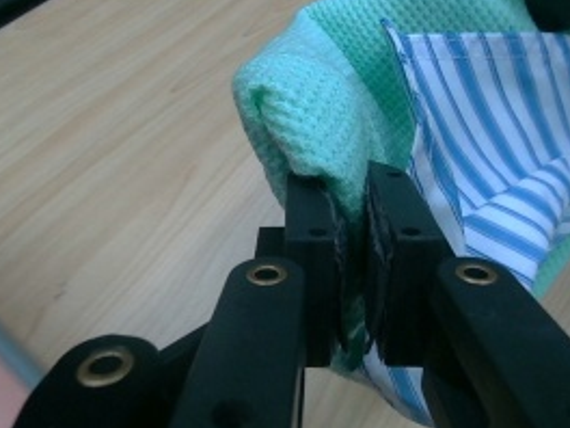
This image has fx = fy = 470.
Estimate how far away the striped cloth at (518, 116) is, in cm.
12.6
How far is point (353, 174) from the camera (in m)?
0.10
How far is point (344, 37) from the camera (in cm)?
12.8
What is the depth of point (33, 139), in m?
0.32
